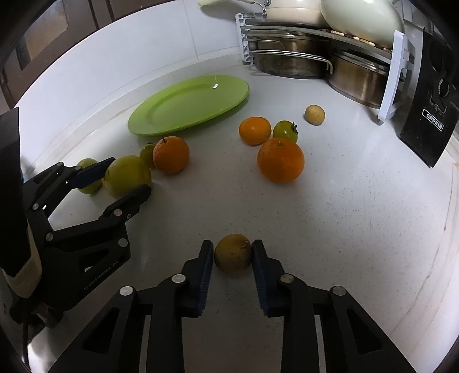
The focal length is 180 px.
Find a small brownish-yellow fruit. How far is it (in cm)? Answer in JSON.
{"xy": [233, 252], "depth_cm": 10.6}
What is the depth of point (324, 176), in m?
0.157
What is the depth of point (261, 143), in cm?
19.4
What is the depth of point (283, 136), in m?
0.172
